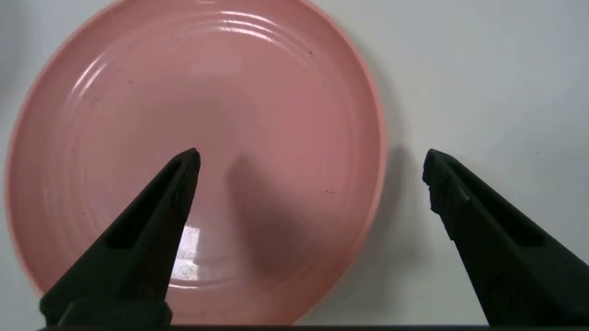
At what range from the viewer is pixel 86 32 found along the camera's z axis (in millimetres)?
148

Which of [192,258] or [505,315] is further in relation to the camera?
[192,258]

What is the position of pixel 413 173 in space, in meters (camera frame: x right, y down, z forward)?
(0.055, 0.003, 0.135)

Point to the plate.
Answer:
(202, 148)

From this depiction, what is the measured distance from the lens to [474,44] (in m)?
0.144

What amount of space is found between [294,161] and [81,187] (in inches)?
4.25

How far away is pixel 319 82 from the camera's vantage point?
0.461ft

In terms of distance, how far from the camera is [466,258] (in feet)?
0.307

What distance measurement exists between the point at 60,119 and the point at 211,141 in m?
0.078

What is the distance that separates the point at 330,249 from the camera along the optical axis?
12.8 cm

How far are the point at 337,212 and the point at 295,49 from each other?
3.14 inches

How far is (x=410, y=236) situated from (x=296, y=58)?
0.097 meters

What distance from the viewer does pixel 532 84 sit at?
5.37 inches

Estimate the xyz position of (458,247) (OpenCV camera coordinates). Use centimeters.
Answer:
(5.5, 2.7, 9.8)

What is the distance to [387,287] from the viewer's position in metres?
0.125

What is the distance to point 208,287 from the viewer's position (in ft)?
0.441

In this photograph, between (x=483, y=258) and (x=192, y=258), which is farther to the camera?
(x=192, y=258)

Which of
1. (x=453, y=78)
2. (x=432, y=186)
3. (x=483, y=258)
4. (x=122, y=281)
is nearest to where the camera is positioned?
(x=122, y=281)
